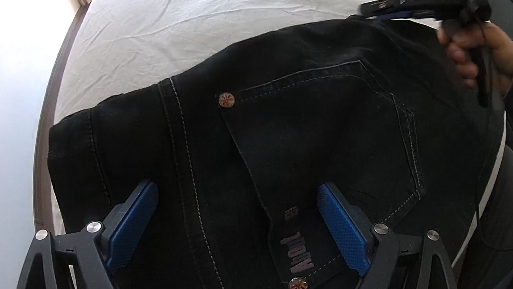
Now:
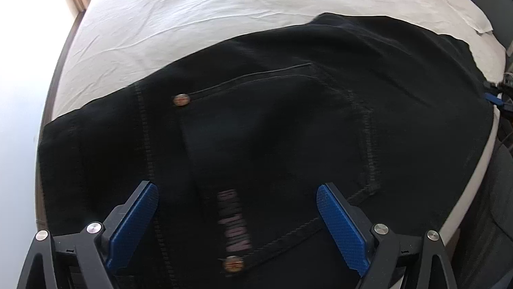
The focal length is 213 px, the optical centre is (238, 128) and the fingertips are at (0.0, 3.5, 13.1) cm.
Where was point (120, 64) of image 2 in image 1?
[140, 53]
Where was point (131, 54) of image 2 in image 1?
[152, 42]
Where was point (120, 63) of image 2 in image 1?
[139, 52]
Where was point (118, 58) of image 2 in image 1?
[136, 47]
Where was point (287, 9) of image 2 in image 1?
[318, 6]
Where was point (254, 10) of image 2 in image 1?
[285, 4]
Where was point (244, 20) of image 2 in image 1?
[278, 12]
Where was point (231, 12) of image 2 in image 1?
[262, 4]
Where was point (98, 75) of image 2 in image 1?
[112, 65]
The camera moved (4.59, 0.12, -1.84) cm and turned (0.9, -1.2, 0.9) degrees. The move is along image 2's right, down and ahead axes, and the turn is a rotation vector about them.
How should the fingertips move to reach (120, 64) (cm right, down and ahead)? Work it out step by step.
Match in image 1: (140, 53)
Lens distortion: too large to triangulate
Depth ≈ 25.9 cm
Right of the camera ≈ -16.8 cm
Down from the camera ≈ -9.0 cm
Offset = (right, down, depth) - fingertips = (-16.8, -9.0, 25.9) - (0.0, 3.5, 13.1) = (-16.8, -12.5, 12.8) cm
Between the fingers? no
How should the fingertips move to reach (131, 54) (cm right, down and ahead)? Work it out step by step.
Match in image 1: (152, 42)
Lens distortion: too large to triangulate
Depth ≈ 26.4 cm
Right of the camera ≈ -15.4 cm
Down from the camera ≈ -10.5 cm
Offset = (right, down, depth) - fingertips = (-15.4, -10.5, 26.4) - (0.0, 3.5, 13.1) = (-15.4, -14.0, 13.3) cm
Between the fingers? no
